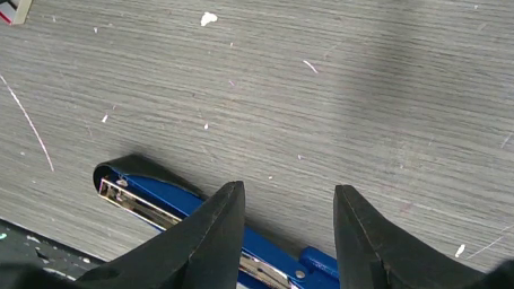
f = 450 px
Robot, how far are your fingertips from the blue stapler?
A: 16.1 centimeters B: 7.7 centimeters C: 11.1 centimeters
C
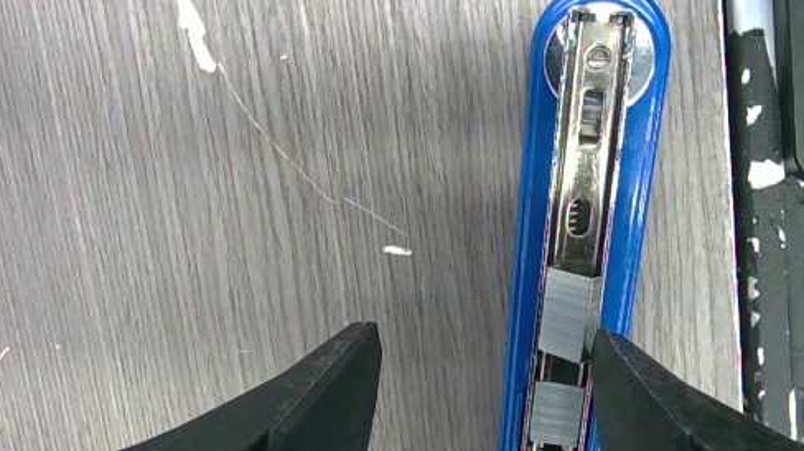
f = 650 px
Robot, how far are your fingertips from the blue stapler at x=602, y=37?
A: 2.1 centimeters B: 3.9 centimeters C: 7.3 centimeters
C
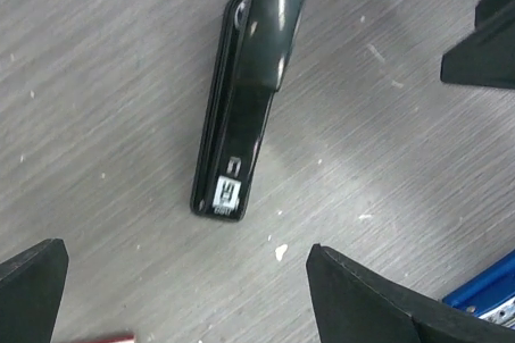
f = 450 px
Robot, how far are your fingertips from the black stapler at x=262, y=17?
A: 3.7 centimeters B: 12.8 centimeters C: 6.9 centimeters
B
